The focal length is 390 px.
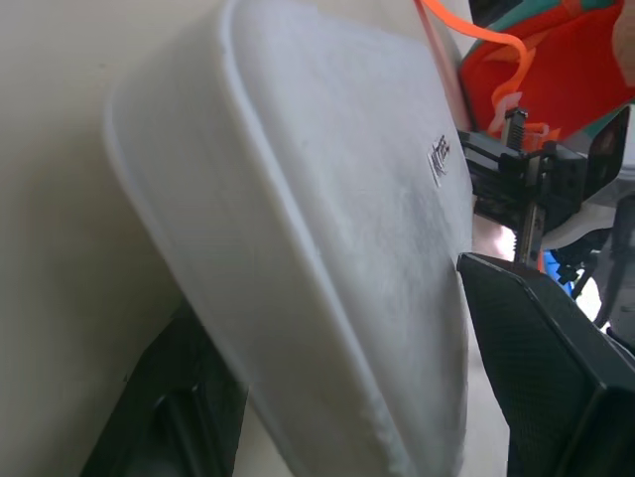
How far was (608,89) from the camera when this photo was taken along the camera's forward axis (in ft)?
1.135

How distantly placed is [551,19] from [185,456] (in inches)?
17.74

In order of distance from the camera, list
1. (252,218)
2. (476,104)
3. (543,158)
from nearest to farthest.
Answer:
(252,218) → (543,158) → (476,104)

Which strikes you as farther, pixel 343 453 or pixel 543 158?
pixel 543 158

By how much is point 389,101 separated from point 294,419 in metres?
0.071

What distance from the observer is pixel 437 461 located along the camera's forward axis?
0.066 meters

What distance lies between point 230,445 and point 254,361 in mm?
24

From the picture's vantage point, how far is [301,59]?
62 millimetres

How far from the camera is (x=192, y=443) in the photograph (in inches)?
2.41

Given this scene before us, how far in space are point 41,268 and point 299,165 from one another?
0.173 feet

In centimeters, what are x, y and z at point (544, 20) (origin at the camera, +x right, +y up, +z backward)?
(21.2, 20.6, -36.2)

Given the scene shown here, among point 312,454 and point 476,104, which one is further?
point 476,104

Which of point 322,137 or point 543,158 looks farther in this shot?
point 543,158

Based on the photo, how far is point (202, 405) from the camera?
0.062 meters

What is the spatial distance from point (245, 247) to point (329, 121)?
2.5cm

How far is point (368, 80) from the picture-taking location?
0.274 feet

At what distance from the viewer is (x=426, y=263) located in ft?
0.280

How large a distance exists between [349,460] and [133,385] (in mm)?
36

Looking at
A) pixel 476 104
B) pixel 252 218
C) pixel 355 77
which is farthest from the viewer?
pixel 476 104

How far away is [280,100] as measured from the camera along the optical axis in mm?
55

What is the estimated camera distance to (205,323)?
63mm

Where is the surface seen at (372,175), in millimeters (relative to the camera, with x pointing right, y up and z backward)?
(10, 12, -72)

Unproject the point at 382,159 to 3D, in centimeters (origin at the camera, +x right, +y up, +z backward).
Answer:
(1.3, 1.6, -7.9)
